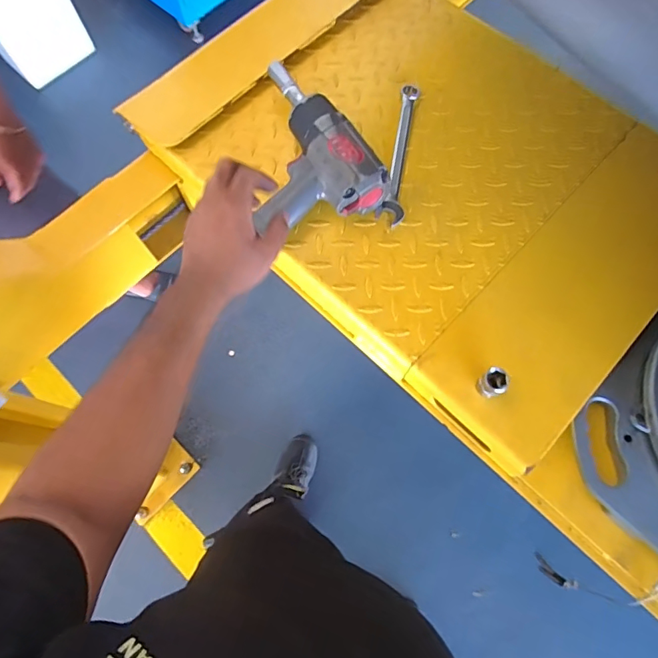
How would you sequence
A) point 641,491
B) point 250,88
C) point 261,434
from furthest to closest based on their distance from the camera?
point 261,434 → point 250,88 → point 641,491

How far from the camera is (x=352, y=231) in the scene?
23.90 inches

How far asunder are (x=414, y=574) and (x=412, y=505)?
0.212 metres

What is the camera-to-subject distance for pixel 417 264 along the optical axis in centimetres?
58.8

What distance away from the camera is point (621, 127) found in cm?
67.2

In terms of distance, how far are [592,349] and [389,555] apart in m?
1.152

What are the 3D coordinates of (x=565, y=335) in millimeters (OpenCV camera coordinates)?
(287, 8, 564)

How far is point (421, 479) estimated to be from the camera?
4.780 feet

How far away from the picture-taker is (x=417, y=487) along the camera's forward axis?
1.460 meters

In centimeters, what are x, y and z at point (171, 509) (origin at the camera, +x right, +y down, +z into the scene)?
(-47.4, 54.4, 140.3)

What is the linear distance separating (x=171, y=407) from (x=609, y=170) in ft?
2.102

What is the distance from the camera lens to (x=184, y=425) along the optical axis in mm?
1477

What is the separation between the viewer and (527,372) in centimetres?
53.9

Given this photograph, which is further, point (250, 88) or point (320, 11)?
point (320, 11)

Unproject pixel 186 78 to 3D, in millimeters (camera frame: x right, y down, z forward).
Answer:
(-223, -392, 731)

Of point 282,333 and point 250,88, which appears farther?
point 282,333

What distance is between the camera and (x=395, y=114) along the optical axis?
0.675 m

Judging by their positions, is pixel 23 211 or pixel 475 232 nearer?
pixel 475 232

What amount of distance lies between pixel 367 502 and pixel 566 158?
1.183 metres

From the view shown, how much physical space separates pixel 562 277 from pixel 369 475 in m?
1.070

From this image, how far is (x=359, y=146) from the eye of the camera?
1.861 ft

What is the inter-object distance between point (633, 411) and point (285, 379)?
1.123 m

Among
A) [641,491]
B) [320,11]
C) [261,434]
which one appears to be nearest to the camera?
[641,491]
